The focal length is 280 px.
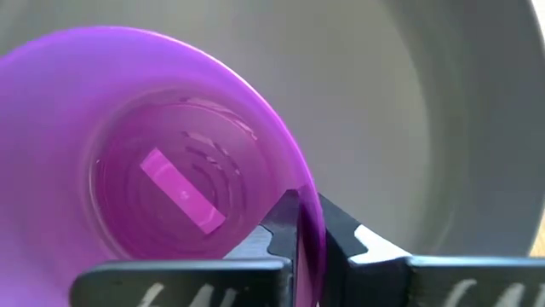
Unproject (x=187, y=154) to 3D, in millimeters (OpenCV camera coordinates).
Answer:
(-39, 0, 121)

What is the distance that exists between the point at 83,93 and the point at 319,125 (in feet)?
0.307

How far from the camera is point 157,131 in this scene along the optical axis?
120mm

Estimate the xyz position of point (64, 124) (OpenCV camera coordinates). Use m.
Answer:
(-0.081, -0.012, 0.105)

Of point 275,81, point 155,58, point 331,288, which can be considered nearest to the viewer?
point 331,288

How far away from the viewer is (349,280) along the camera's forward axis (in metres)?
0.058

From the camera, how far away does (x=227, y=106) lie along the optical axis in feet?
0.377

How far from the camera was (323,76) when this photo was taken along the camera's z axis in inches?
4.71

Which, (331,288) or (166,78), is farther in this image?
(166,78)

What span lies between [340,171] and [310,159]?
0.015 m

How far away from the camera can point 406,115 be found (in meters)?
0.124

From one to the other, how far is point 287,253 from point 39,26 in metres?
0.137

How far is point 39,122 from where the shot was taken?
0.098 metres

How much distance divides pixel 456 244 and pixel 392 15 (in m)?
0.108

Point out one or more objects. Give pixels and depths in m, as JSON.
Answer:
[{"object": "bowl", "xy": [128, 153], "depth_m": 0.122}]

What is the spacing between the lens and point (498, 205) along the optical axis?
12.2cm

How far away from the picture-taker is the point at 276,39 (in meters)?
0.116

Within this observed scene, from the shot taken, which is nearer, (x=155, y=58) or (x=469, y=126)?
(x=155, y=58)
